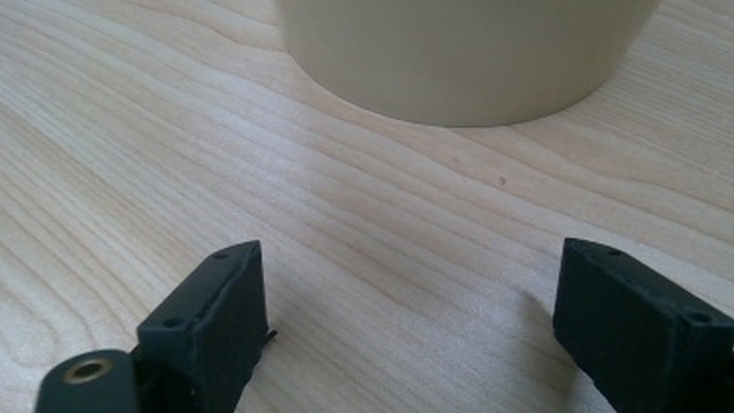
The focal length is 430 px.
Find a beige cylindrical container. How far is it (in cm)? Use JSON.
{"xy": [453, 63], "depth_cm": 11.7}
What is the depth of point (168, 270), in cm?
11.2
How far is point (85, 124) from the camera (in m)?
0.14
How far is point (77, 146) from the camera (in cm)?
13.4
